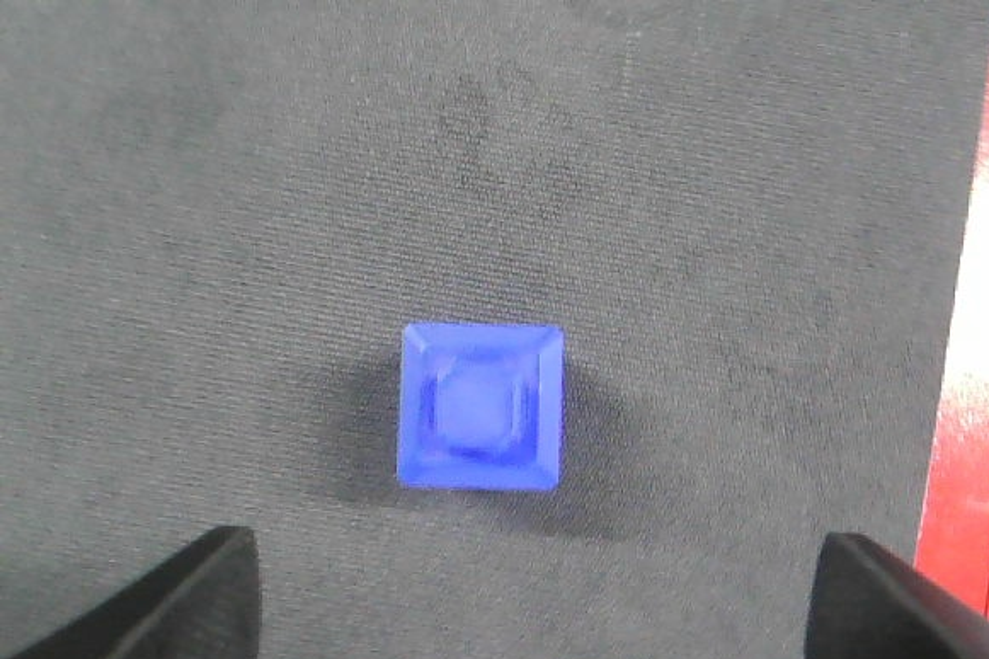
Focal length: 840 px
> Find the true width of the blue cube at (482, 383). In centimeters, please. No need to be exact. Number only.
4
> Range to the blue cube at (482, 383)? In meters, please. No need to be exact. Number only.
0.22
